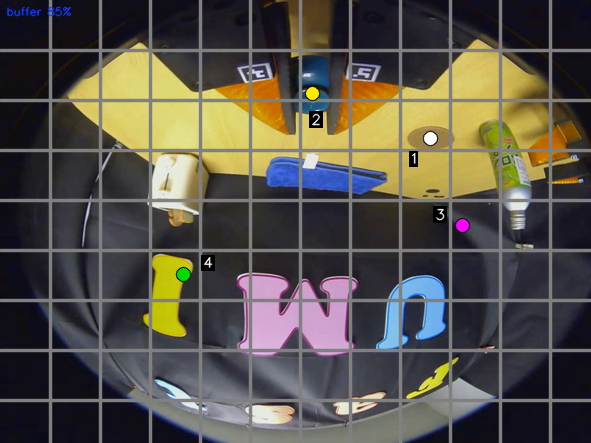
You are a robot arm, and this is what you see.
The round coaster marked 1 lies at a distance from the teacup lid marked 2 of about 0.35 meters.
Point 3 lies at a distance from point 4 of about 1.20 meters.
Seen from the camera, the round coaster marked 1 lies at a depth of 0.30 meters.
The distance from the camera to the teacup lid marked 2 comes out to 0.09 meters.
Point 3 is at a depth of 0.71 meters.
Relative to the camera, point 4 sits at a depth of 0.56 meters.
